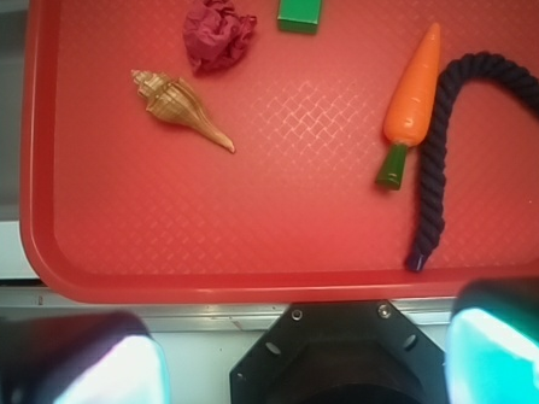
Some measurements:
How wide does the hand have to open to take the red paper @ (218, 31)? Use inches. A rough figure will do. 2 inches
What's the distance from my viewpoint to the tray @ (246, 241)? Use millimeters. 279 millimeters
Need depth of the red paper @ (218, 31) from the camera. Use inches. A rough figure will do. 10 inches
